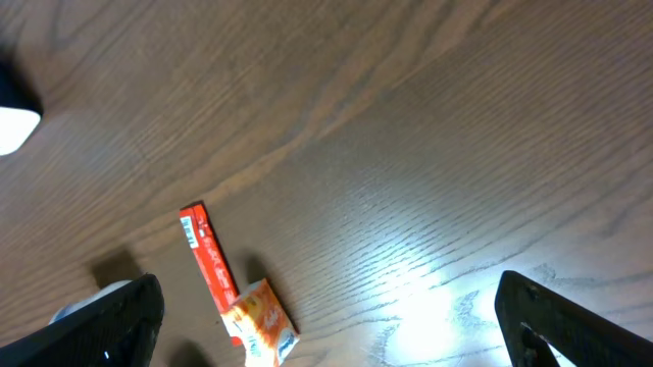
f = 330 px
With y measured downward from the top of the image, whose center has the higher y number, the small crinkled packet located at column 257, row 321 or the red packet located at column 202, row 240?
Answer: the small crinkled packet
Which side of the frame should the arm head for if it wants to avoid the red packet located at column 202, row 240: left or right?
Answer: right
